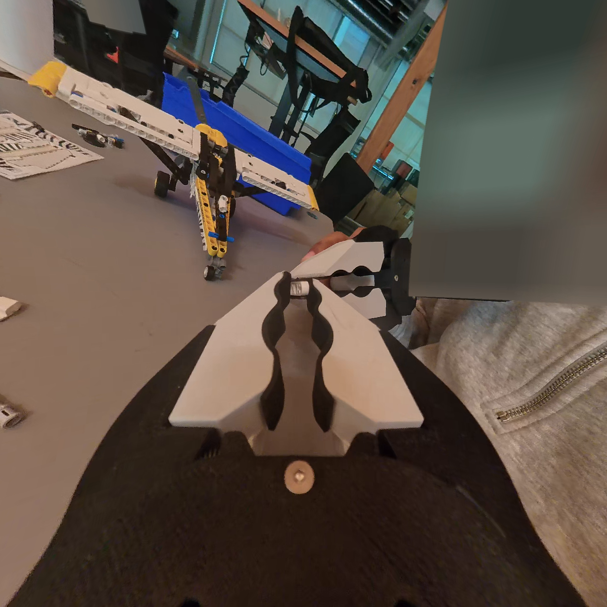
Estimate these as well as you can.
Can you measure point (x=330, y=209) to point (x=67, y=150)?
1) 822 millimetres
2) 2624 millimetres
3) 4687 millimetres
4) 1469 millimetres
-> 2
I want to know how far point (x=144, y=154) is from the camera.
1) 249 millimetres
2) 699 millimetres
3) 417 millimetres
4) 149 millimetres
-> 3
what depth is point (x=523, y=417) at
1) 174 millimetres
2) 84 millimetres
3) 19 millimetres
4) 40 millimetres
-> 1
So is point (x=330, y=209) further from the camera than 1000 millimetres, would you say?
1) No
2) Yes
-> 2
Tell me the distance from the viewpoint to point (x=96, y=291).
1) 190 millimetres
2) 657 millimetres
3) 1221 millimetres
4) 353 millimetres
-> 1
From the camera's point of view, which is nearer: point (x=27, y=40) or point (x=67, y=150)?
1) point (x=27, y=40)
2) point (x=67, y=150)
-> 2
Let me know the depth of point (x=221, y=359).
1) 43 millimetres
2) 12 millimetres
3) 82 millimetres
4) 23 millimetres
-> 3
